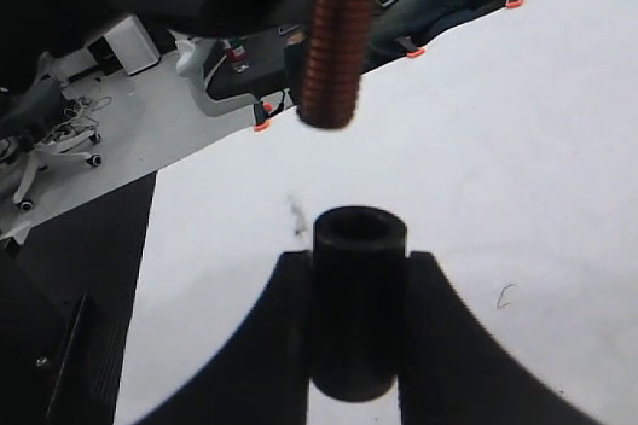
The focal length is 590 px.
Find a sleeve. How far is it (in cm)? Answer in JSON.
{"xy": [359, 315], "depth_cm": 10.3}
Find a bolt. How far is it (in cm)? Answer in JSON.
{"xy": [331, 18], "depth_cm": 7.6}
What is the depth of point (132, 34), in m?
4.067
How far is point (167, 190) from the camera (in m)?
0.634
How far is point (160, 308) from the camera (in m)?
0.453
